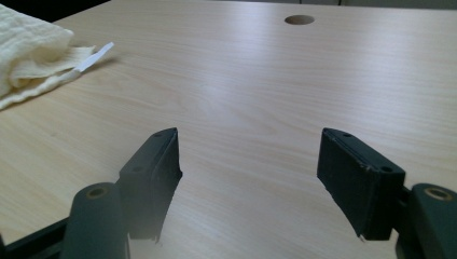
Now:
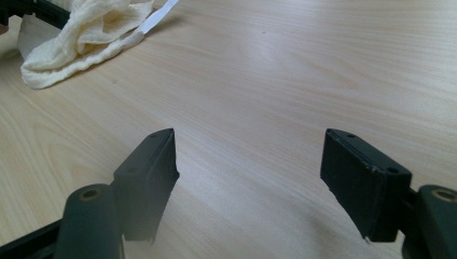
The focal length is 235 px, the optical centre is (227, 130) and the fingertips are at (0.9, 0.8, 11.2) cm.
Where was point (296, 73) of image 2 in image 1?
[227, 123]
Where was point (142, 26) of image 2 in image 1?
[79, 65]
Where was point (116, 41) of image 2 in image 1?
[53, 77]
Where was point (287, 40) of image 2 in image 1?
[218, 92]
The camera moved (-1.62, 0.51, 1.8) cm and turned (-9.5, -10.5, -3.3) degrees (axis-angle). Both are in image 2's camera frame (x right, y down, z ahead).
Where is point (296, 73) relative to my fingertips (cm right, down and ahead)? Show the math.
In image 1: (227, 123)
Lens distortion: small
Corrected for the turn = (227, 123) rotated by (9.5, 10.5, 3.3) degrees = (273, 84)
Shift in x = 273 - 296 = -23 px
Pixels from centre = 273 - 227 = 46 px
Depth = (focal length * move right - pixels from centre * move ahead) / shift = (235 * (-1.62) - 46 * 1.8) / (-23) = (-380.7 - 82.8) / (-23) = -463.5 / (-23) = 20.2 cm
Right of the camera = (x - centre x) * depth / focal length = (296 - 227) * 20.2 / 235 = 5.9 cm
Down from the camera = (y - centre y) * depth / focal length = (73 - 130) * 20.2 / 235 = -4.9 cm
From the fingertips = (right, down, depth) - fingertips = (5.9, -4.9, 20.2) - (0.9, 0.8, 11.2) = (5.0, -5.7, 9.0) cm
Between the fingers? no
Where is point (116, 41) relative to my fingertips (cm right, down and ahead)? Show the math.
In image 1: (53, 77)
Lens distortion: small
Corrected for the turn = (53, 77) rotated by (9.5, 10.5, 3.3) degrees = (109, 34)
Shift in x = 109 - 116 = -7 px, too small to triangulate
Estimated depth: about 27.8 cm
Right of the camera = (x - centre x) * depth / focal length = (116 - 227) * 27.8 / 235 = -13.1 cm
Down from the camera = (y - centre y) * depth / focal length = (41 - 130) * 27.8 / 235 = -10.5 cm
From the fingertips = (right, down, depth) - fingertips = (-13.1, -10.5, 27.8) - (0.9, 0.8, 11.2) = (-14.0, -11.3, 16.6) cm
Between the fingers? no
